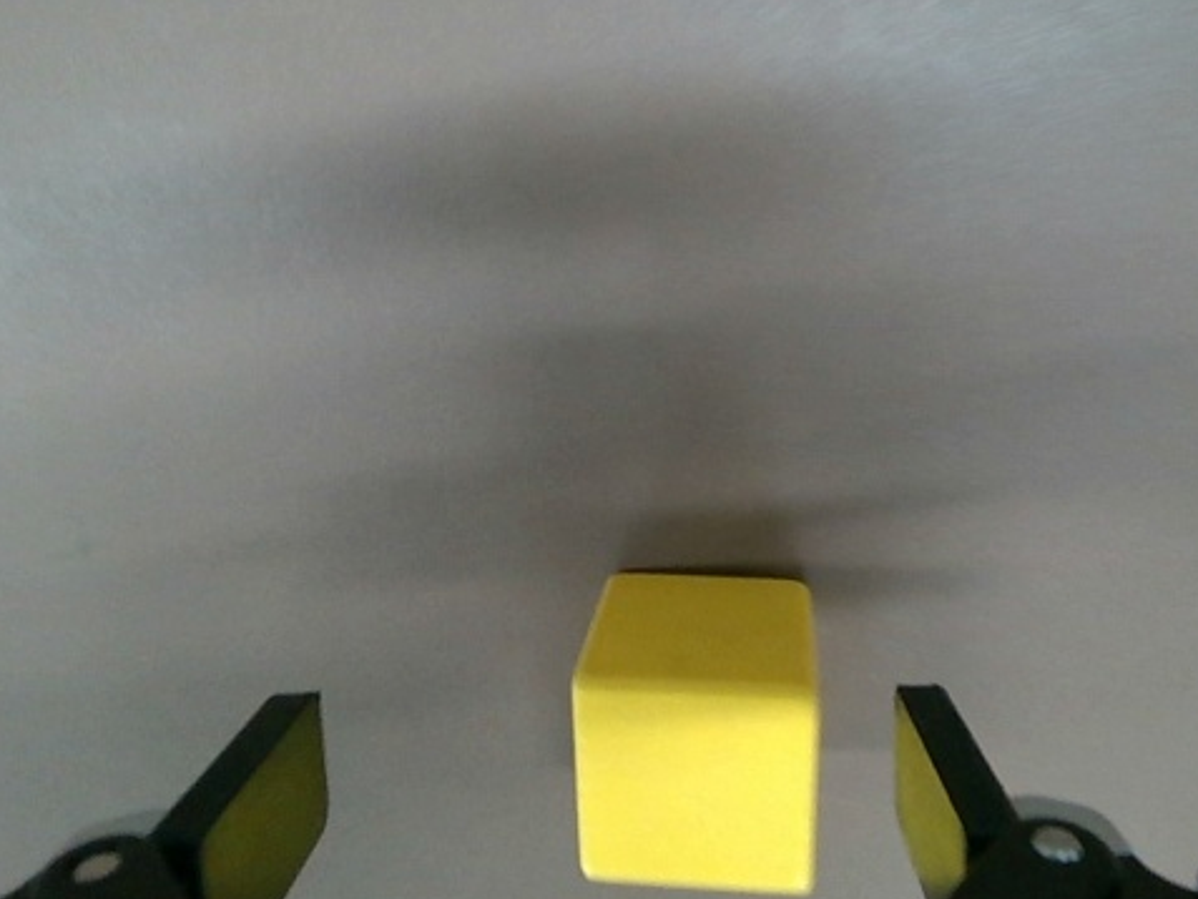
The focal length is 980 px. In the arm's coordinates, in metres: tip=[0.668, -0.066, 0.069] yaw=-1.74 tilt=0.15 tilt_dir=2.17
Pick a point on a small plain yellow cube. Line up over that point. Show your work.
Small plain yellow cube: at (699, 732)
Where the gripper would land: (660, 531)
Offset right in the picture ≈ 0.013 m
Offset up in the picture ≈ -0.026 m
Picture right, in the arm's axes = (cos(yaw), sin(yaw)) = (cos(-1.74), sin(-1.74)) = (-0.168, -0.986)
Picture up, in the arm's axes = (-sin(yaw), cos(yaw)) = (0.986, -0.168)
Move = offset right × picture right + offset up × picture up = 0.013 × (-0.168, -0.986) + (-0.026) × (0.986, -0.168) = (-0.028, -0.008) m
Target = tip + move = (0.668, -0.066) + (-0.028, -0.008) = (0.640, -0.074) m
Distance to move = √((-0.028)² + (-0.008)²) = 0.029 m
Lined up before the move (within 0.02 m)? 0.029 ≥ 0.02, so no
